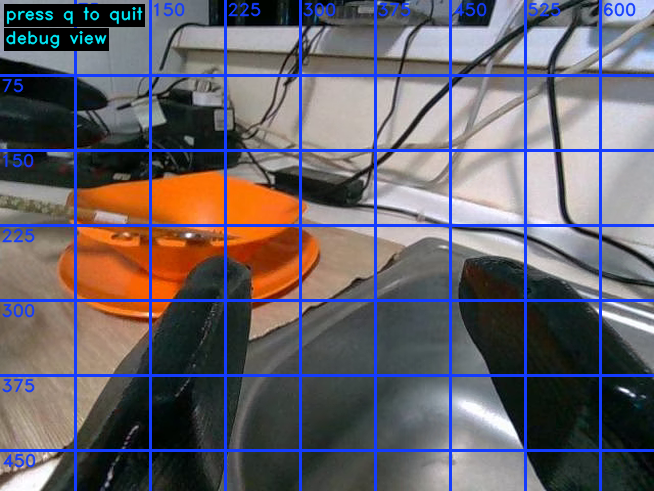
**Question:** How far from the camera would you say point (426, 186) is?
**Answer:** 0.559 m

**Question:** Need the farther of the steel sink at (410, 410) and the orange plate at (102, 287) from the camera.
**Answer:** the steel sink

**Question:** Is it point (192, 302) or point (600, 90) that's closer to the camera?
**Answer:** point (192, 302)

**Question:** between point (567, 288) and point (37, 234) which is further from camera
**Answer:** point (37, 234)

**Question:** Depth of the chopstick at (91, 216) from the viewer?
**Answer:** 0.320 m

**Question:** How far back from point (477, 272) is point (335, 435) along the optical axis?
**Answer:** 0.268 m

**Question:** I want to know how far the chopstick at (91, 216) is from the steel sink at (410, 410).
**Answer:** 0.359 m

